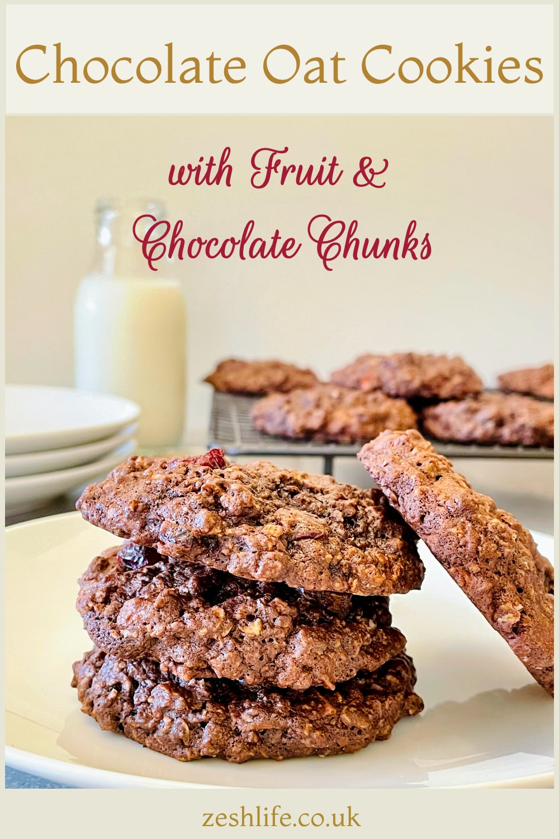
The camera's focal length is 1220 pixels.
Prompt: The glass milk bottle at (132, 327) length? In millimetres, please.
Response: Roughly 133 millimetres.

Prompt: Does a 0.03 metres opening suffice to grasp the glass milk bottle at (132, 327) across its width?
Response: No

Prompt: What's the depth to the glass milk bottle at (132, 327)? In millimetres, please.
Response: About 645 millimetres from the camera.

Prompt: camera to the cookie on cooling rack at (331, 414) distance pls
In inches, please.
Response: 23.5 inches.

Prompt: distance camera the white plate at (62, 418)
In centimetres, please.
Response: It's about 58.0 centimetres away.

